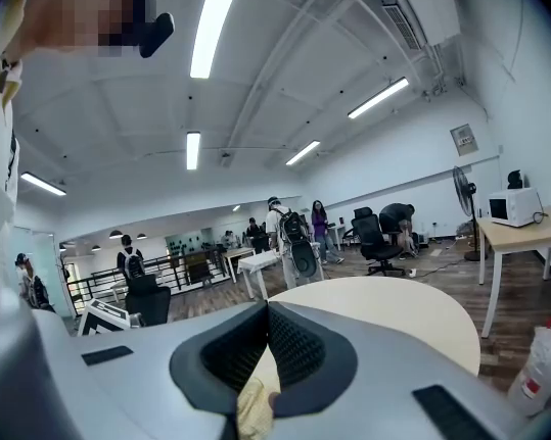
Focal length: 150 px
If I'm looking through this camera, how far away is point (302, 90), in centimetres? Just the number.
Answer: 278.6
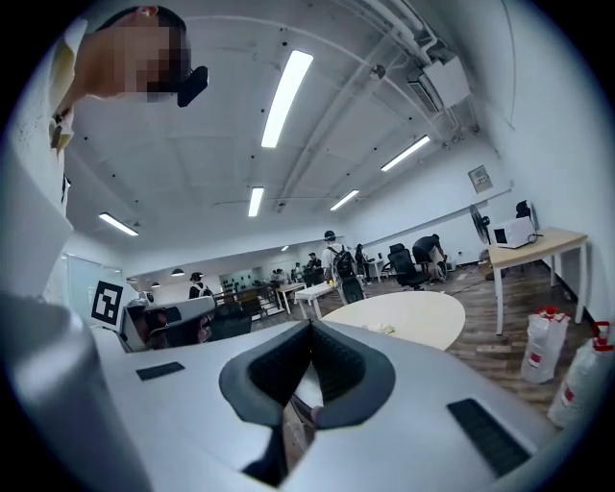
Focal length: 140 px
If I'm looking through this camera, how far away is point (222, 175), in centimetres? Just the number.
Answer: 335.7
